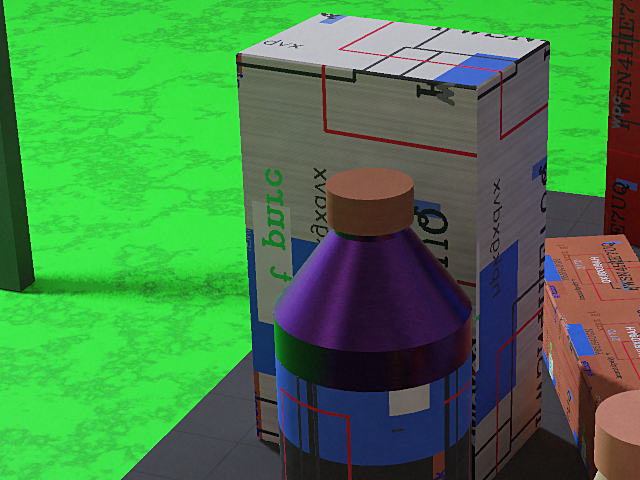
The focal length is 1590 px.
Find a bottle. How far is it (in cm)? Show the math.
Location: (373, 346)
Edges: (274, 323), (471, 323)
Apparent size = 471 - 274 = 197 px
Actual size ≈ 6.8 cm
Distance from the camera = focal length · actual size / apparent size = 1590 · 6.8 / 197 = 54.9 cm
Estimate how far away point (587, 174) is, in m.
2.674
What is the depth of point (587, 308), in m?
0.702
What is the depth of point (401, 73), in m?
0.583
